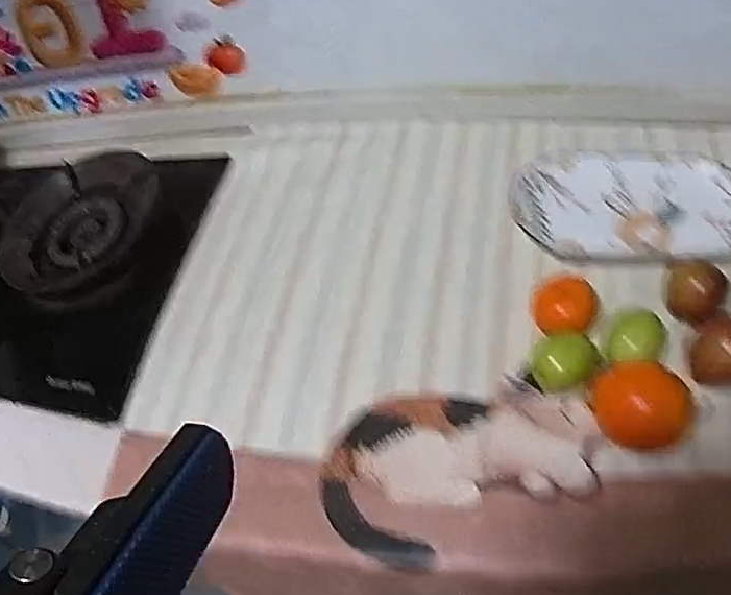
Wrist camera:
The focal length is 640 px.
the spot at pixel <79, 40> camera range (mm) = 808
the spot at pixel <168, 170> → the spot at pixel <156, 509> length (mm) = 810
measured depth of the spot at pixel <284, 198> (mm) = 760
depth to the spot at pixel <613, 400> (mm) = 459
the spot at pixel <51, 183> depth from viewpoint (mm) = 799
